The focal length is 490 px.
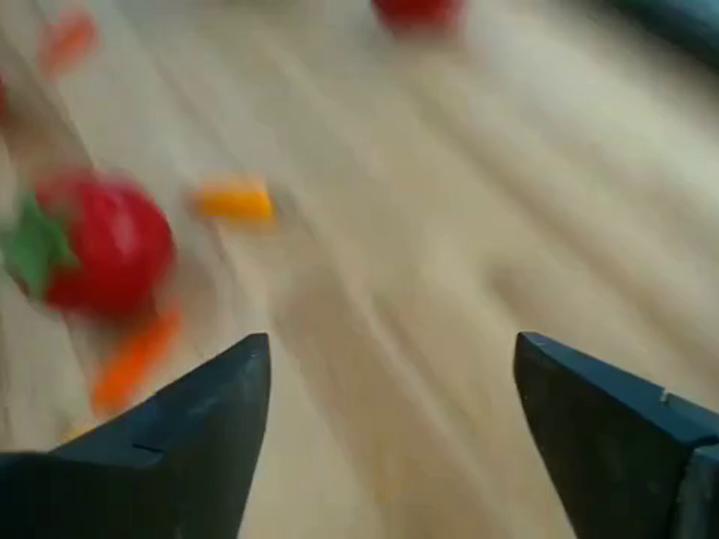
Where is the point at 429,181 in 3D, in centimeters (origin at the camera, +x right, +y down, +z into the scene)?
(3.7, -4.6, 25.8)

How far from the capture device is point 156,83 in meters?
0.320

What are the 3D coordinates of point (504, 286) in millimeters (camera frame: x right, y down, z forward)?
(67, 8, 225)

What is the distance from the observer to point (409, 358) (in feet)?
0.699

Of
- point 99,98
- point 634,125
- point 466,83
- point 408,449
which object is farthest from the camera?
point 99,98

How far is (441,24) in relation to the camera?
0.319m

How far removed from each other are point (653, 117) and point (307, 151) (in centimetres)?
19.1

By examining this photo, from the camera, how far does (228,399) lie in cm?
7.5

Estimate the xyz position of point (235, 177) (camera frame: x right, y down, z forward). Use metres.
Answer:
(-0.070, -0.052, 0.273)

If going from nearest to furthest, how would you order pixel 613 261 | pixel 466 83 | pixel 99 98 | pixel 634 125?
pixel 613 261 < pixel 634 125 < pixel 466 83 < pixel 99 98

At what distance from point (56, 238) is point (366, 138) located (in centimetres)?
16.5

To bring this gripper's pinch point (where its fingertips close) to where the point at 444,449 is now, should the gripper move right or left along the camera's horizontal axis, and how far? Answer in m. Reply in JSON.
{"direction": "right", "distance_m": 0.024}

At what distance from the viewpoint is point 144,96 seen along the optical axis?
0.315 meters

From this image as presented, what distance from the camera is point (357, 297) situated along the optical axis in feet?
0.755

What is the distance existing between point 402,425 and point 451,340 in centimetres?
4.3

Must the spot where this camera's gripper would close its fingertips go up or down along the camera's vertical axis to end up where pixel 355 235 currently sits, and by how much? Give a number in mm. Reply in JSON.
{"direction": "up", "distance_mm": 36}

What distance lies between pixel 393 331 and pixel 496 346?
0.046 meters

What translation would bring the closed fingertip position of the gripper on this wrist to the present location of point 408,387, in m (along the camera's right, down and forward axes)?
(0.011, 0.031, 0.098)

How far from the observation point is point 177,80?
0.319 m

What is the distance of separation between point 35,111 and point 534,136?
31.7cm

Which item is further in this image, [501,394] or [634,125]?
[634,125]

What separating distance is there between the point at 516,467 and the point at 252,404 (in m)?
0.138

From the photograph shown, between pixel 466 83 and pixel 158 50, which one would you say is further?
pixel 158 50

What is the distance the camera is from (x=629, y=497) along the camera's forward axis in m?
0.070

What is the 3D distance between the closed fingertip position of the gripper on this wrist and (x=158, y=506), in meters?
0.064

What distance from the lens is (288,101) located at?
0.299 metres

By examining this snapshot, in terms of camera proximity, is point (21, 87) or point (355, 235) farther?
point (21, 87)
